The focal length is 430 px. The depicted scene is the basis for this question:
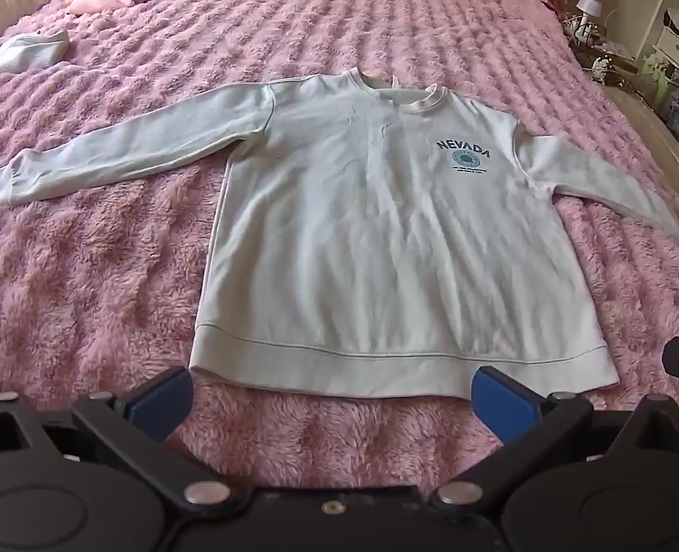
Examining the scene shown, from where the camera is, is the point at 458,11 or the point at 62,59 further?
the point at 458,11

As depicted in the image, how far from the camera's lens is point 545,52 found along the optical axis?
3.754 ft

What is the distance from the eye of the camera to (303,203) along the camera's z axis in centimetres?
50.7

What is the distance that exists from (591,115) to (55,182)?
1.08 metres

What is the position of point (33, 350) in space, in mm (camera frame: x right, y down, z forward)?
(-305, 78, 344)

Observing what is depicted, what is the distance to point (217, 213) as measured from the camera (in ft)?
1.55

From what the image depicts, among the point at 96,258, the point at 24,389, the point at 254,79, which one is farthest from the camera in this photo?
the point at 254,79

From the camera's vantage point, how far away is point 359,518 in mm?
57

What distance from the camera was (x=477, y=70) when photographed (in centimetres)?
91.2

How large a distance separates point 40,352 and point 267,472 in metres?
0.25

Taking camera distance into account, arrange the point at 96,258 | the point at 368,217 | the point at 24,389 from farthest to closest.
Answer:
the point at 368,217 → the point at 96,258 → the point at 24,389

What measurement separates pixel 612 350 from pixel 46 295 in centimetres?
62.3

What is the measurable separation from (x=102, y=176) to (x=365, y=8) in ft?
3.37

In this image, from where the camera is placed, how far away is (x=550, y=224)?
539 mm

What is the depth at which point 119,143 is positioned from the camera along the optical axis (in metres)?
0.55

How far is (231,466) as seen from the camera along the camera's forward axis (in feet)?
1.04

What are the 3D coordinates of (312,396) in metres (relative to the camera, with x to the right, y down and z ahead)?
(-0.024, 0.106, 0.368)

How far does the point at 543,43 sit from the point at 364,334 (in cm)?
137.3

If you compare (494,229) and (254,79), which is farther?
(254,79)

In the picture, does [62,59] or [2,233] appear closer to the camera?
[2,233]

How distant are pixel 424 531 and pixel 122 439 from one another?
0.06m

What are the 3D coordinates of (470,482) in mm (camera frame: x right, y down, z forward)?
(21, 34, 62)

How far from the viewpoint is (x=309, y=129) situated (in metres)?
0.61
